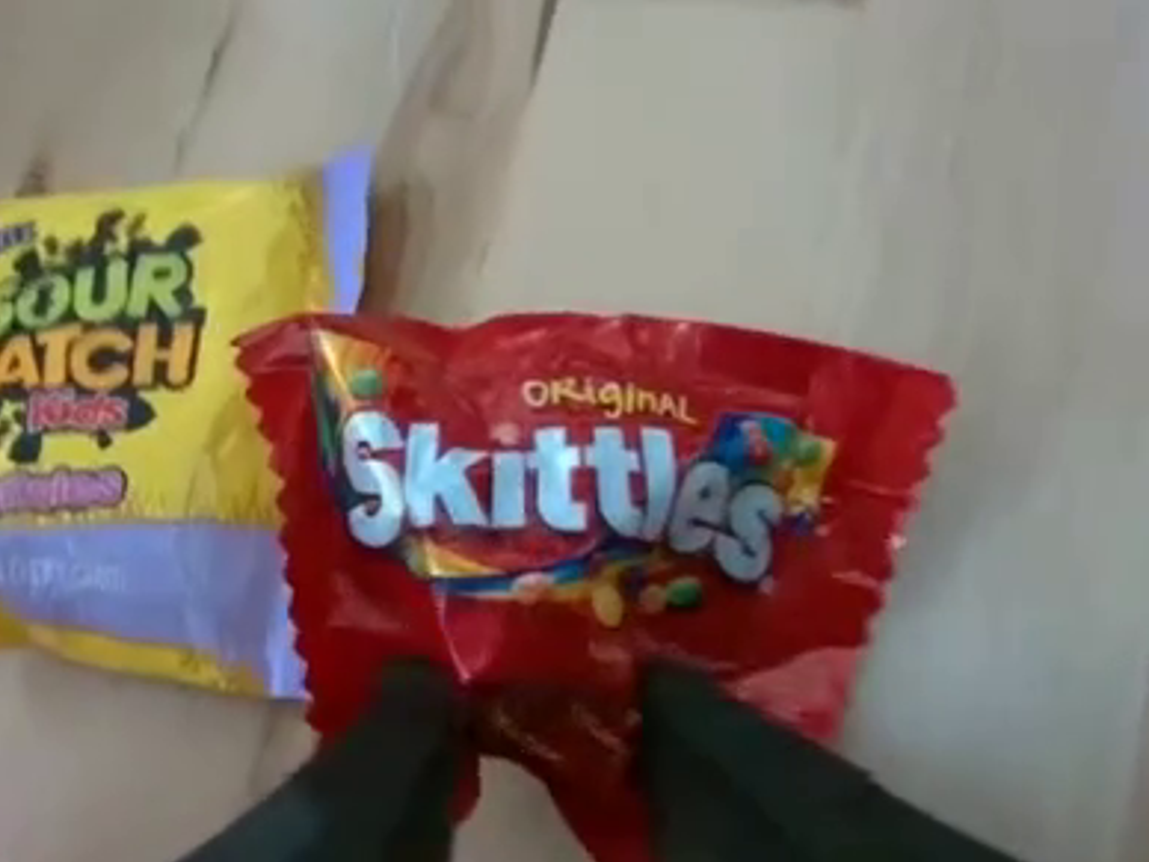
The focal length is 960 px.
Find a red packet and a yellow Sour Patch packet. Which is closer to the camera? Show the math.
Red packet: pixel (602, 493), depth ≈ 9.9 cm
Yellow Sour Patch packet: pixel (60, 528), depth ≈ 12.5 cm
Depths: 9.9 < 12.5
Closer to the camera: red packet
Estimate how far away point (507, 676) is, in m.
0.100
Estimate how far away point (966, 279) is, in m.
0.119
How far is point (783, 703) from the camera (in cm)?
10.3
